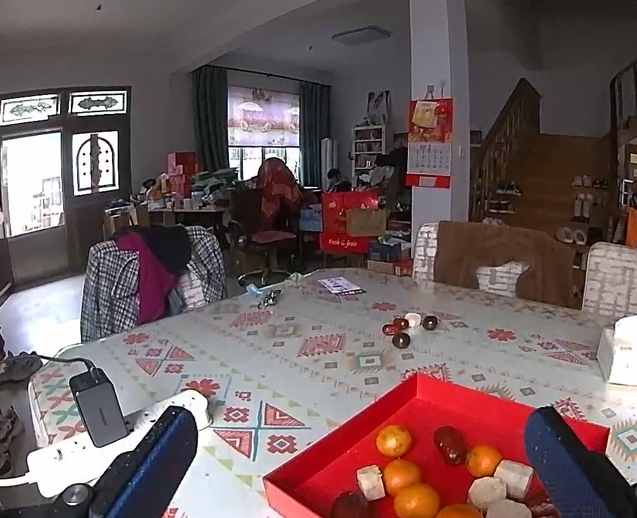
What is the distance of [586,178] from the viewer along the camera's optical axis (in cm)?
319.4

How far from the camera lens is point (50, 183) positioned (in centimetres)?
411.2

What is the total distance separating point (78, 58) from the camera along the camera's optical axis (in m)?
4.048

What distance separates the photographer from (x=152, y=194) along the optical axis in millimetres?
4603

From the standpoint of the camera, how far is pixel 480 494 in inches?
9.57

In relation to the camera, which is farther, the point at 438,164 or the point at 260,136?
the point at 260,136

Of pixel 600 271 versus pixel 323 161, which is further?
pixel 323 161

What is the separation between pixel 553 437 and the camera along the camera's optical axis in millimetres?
78

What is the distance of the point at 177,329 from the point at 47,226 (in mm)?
4834

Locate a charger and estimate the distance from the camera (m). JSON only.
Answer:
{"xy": [97, 420], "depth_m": 0.303}

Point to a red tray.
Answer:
[299, 492]

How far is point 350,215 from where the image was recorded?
9.733 ft

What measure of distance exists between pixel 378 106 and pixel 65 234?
5.458 meters

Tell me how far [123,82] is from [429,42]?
4.250m

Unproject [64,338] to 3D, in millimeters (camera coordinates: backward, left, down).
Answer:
(-2537, 2009, 558)

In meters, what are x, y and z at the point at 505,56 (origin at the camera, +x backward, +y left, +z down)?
(-4.248, -2.380, -2.780)

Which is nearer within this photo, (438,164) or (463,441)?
(463,441)

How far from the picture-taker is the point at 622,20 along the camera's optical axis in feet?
10.067

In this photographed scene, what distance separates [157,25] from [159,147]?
5.884 feet
